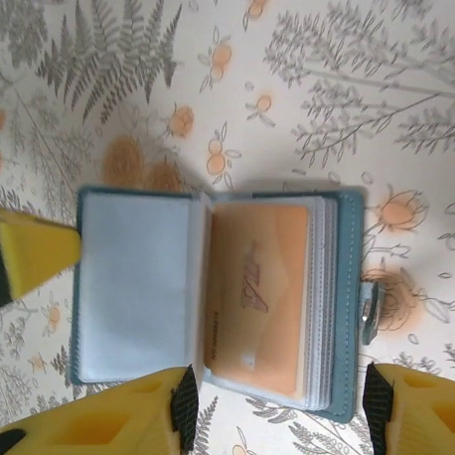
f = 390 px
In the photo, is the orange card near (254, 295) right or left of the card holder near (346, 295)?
left
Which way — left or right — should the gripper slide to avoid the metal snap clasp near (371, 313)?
left
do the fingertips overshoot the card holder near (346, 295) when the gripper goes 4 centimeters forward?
nope
